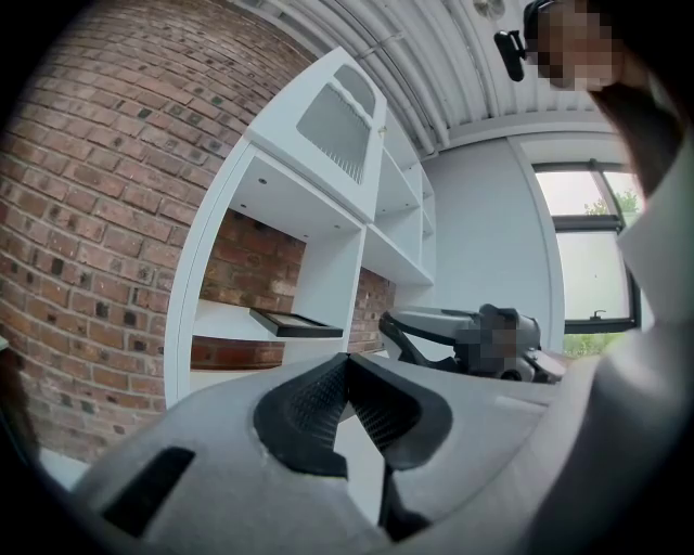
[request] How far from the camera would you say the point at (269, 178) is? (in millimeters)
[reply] about 229mm
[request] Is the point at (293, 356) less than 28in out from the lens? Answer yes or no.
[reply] yes
